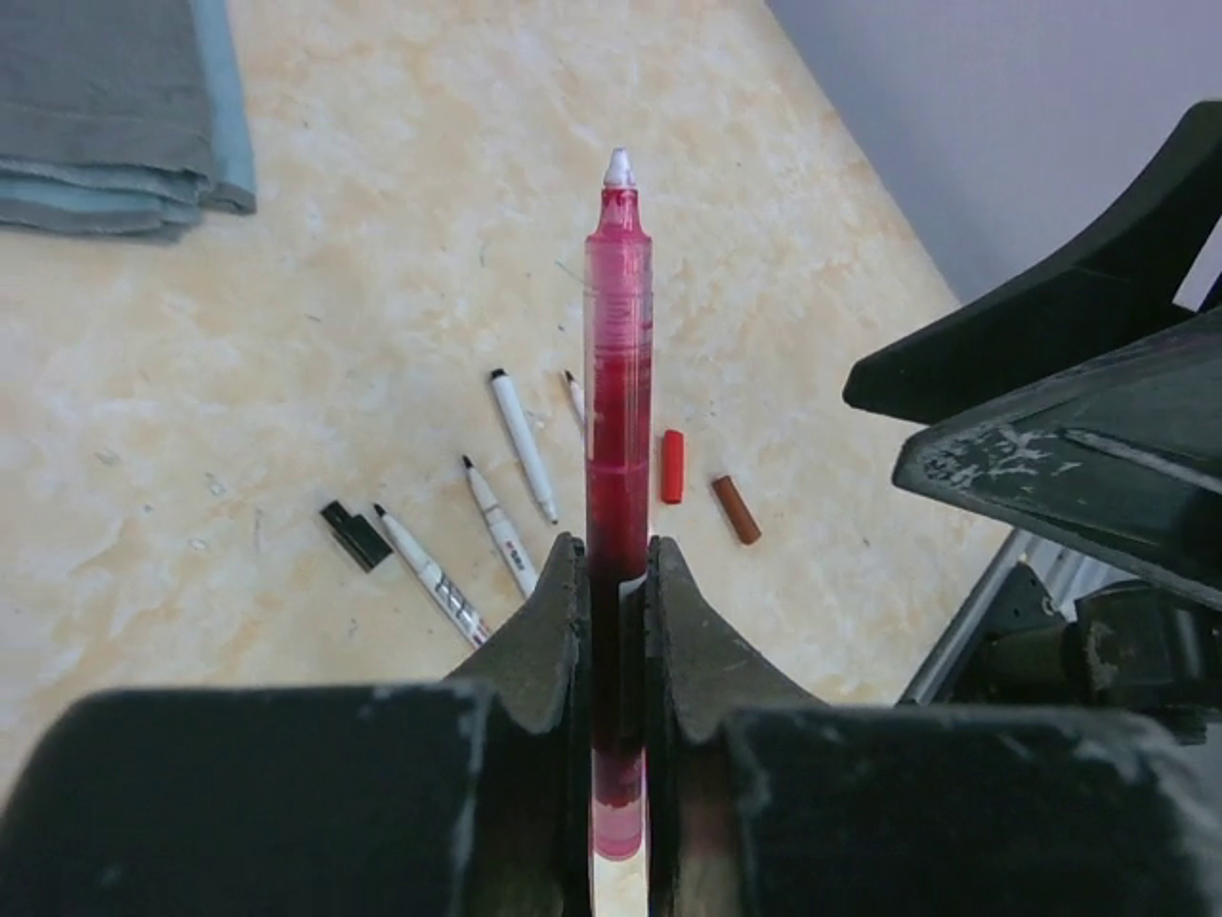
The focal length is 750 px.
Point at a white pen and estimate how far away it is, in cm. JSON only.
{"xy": [510, 409], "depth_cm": 37.9}
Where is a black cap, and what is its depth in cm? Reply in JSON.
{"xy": [354, 533], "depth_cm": 31.4}
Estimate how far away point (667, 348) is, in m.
0.460
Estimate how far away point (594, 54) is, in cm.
51.5
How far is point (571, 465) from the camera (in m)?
0.397
